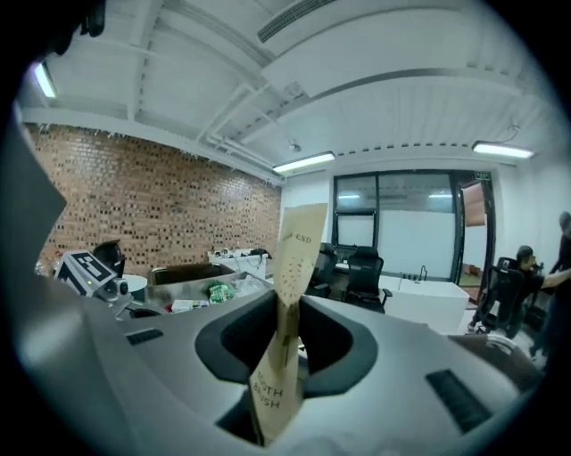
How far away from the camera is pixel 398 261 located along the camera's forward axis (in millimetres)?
2090

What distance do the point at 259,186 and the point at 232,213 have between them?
915 millimetres

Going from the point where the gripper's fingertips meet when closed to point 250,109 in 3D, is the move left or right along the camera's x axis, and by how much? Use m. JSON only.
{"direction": "left", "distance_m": 0.483}

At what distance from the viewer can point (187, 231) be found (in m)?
1.88

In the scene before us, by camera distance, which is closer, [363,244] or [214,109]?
[214,109]

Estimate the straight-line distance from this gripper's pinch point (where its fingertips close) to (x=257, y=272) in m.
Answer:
2.52

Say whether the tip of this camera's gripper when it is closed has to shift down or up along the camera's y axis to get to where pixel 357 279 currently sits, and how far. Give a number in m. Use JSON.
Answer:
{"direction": "down", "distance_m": 0.716}

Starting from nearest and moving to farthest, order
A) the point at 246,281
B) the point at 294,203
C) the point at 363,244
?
the point at 246,281
the point at 363,244
the point at 294,203

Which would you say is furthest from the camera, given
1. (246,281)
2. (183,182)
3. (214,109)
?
(183,182)

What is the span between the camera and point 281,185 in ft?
11.31

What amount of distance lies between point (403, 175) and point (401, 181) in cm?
14.6

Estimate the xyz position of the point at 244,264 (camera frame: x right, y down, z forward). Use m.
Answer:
(-0.721, 0.686, 2.217)

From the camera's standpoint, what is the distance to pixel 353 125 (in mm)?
1568

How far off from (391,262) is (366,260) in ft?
3.40

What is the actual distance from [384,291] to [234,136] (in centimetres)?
330.8

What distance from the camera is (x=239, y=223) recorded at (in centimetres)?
264.5

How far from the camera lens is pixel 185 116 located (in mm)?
1306

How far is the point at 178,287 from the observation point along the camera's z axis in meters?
0.39

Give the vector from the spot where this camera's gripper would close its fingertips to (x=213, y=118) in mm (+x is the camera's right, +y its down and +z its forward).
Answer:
(-828, -1289, 1074)

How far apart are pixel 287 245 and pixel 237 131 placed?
255.4 centimetres

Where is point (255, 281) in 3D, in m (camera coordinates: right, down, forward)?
(-0.133, 0.243, 0.545)

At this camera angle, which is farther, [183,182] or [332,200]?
[332,200]

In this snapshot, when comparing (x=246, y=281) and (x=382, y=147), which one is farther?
(x=382, y=147)

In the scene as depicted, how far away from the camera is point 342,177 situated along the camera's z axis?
2887 millimetres

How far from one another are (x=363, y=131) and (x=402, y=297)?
98.70 inches

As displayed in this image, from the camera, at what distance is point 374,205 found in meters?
2.43

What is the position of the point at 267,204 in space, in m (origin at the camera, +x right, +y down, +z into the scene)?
(-0.466, -0.509, 3.183)
